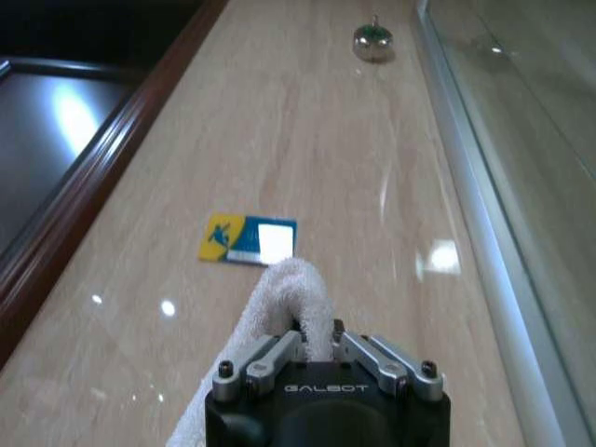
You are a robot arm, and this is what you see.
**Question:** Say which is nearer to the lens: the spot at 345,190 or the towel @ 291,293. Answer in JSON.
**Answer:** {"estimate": "towel @ 291,293"}

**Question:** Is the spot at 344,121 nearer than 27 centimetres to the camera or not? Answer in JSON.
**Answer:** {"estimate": false}

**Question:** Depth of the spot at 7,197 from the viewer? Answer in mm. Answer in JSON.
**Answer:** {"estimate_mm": 580}

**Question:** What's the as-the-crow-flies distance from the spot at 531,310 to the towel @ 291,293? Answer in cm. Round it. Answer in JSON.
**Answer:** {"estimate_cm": 26}

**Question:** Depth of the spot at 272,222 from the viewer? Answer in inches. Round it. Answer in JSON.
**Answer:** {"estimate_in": 16}

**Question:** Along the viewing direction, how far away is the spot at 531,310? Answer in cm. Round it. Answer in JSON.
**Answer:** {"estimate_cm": 30}

